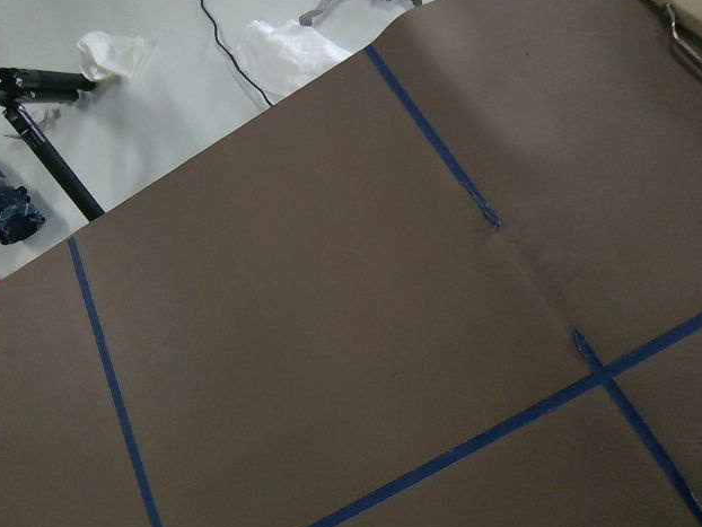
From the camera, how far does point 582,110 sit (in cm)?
47.5

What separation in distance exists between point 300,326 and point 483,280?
6.76 inches

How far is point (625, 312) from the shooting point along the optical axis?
1.368ft

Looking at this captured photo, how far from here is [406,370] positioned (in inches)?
17.78

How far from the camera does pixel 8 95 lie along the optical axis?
0.63 meters

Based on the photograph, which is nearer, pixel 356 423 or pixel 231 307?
pixel 356 423

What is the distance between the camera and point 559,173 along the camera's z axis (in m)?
0.46

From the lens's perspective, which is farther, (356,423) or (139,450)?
(139,450)

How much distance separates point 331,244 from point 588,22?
0.32 m

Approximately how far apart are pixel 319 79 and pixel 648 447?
0.46 m

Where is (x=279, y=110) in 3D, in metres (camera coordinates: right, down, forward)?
(-0.078, -0.167, 0.571)

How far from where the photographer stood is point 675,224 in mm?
425

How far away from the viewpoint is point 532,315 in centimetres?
43.6

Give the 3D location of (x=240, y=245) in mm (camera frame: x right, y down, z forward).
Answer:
(-112, -18, 535)

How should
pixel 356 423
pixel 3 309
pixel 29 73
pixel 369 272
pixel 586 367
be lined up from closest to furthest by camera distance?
pixel 586 367
pixel 356 423
pixel 369 272
pixel 3 309
pixel 29 73

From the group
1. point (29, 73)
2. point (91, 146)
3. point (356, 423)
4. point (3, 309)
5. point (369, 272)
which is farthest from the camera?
point (91, 146)

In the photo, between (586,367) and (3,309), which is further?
(3,309)

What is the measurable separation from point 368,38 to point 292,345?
0.43 metres

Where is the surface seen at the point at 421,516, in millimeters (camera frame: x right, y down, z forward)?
(56, 200, 415)

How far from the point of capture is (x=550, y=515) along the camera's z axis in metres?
0.39

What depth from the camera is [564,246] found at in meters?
0.45

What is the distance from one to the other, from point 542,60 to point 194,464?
0.50m

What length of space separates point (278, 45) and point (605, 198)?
475 mm
